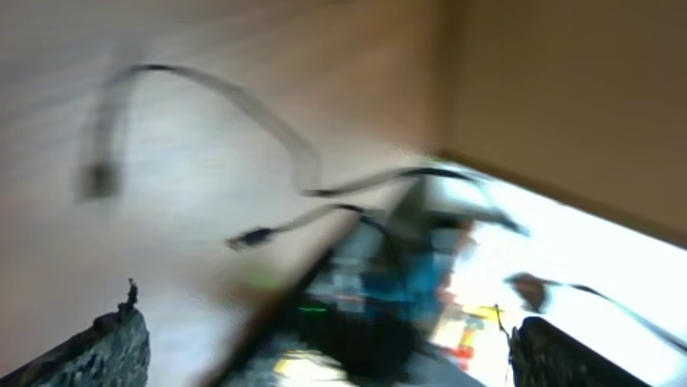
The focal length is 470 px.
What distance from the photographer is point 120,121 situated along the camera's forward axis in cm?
27.9

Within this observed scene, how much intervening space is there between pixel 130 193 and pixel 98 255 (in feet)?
0.143

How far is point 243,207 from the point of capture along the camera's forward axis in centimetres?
41.8

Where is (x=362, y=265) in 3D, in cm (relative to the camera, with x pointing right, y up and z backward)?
(2.7, -10.0, -65.9)

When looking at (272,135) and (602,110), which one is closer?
(272,135)

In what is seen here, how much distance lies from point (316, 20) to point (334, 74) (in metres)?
0.070

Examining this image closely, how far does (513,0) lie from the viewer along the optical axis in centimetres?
76.9

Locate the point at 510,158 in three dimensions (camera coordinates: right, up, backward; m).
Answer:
(0.331, 0.069, -0.923)

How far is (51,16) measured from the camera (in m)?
0.224

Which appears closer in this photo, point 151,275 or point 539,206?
point 151,275

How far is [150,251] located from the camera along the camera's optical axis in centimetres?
33.8

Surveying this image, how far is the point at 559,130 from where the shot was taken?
84.0 centimetres

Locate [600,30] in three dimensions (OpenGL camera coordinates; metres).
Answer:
(0.406, 0.257, -0.726)

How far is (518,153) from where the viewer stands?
908 millimetres

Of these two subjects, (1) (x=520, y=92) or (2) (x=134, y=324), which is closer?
(2) (x=134, y=324)

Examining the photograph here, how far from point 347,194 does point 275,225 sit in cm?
15.0

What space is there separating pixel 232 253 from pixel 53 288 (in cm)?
16.4

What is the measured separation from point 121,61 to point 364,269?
46.4cm

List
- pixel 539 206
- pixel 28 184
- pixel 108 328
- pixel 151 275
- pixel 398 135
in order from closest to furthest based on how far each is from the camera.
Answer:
pixel 108 328
pixel 28 184
pixel 151 275
pixel 398 135
pixel 539 206

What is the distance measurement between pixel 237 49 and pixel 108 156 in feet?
0.406

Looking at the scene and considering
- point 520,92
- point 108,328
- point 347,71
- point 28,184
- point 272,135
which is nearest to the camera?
point 108,328

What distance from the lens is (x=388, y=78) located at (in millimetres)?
593

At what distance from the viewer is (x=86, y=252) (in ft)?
0.953
